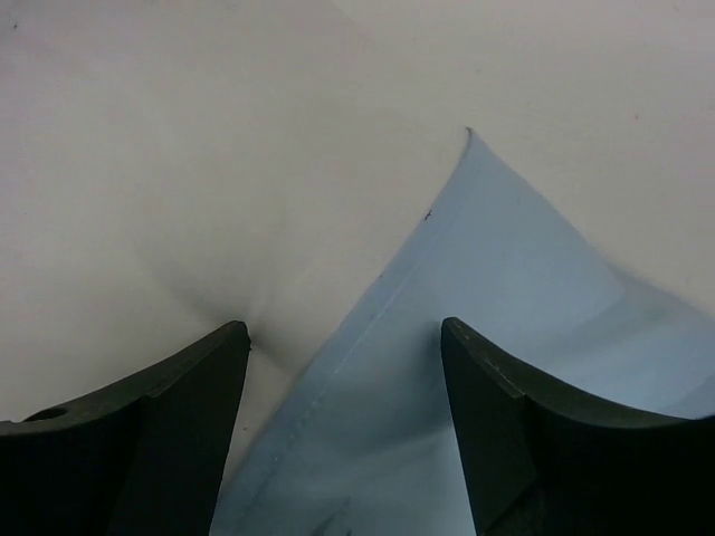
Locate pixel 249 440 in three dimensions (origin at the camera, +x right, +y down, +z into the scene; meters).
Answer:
(-0.033, 0.051, 0.133)

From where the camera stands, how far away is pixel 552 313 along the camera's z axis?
14.2 centimetres

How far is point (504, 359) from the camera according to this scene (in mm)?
103

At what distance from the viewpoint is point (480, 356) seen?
0.11 meters

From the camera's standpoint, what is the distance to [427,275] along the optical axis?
13.7 cm

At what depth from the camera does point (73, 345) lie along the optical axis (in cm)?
12.7

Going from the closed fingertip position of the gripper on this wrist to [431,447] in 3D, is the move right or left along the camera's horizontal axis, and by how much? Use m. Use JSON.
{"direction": "right", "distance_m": 0.028}

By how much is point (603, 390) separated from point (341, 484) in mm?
90

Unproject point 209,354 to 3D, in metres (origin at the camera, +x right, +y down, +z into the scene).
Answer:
(-0.037, 0.021, 0.110)

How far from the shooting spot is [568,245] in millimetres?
151

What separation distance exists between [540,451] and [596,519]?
0.46 inches

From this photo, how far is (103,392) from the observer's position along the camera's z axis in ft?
0.28

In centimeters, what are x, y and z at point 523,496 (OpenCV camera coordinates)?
(2.8, 3.8, 7.4)

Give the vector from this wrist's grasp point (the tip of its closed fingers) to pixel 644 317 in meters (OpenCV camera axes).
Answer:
(0.103, -0.003, 0.001)

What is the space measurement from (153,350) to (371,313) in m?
0.07

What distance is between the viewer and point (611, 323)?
147 millimetres

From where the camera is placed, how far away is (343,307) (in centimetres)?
13.4

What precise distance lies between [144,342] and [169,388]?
52 millimetres

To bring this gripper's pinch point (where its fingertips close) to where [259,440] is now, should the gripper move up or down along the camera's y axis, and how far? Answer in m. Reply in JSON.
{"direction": "down", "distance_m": 0.032}

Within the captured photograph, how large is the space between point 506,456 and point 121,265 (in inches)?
4.58

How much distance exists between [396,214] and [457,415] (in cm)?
6.3

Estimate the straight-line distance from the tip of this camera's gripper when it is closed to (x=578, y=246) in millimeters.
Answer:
86
